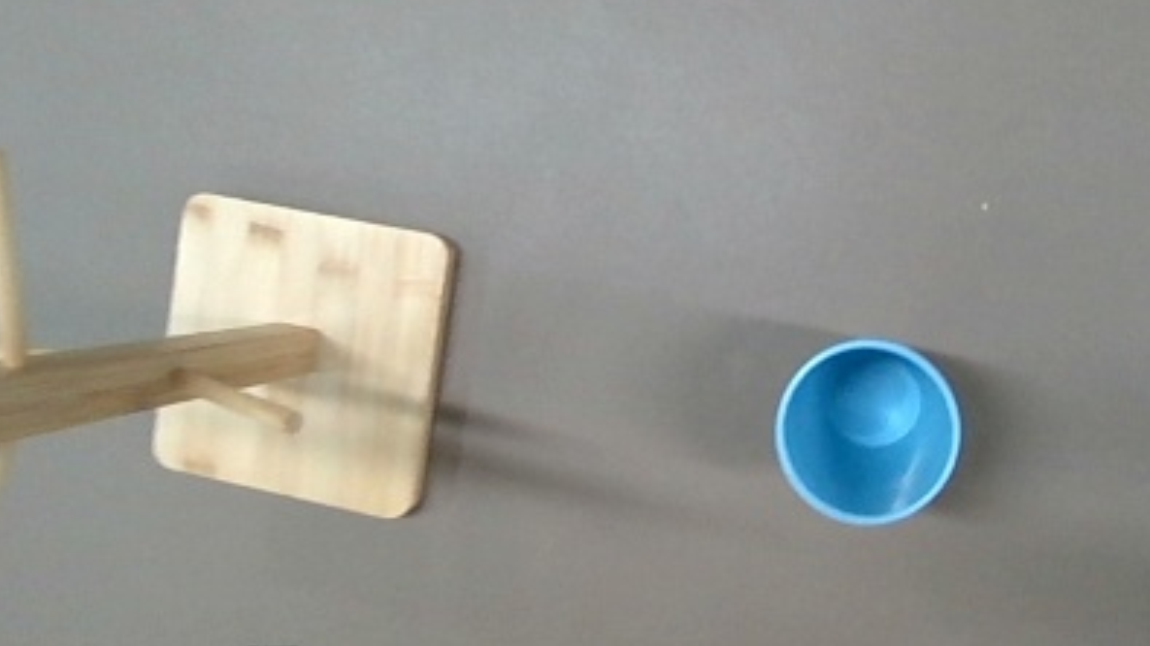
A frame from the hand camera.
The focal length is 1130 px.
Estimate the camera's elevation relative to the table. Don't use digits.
five hundred ninety-one millimetres

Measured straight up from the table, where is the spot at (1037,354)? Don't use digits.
zero millimetres

